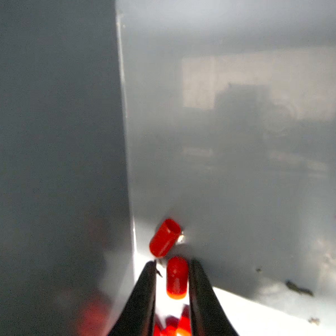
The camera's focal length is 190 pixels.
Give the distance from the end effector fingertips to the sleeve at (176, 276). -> 0.4 cm
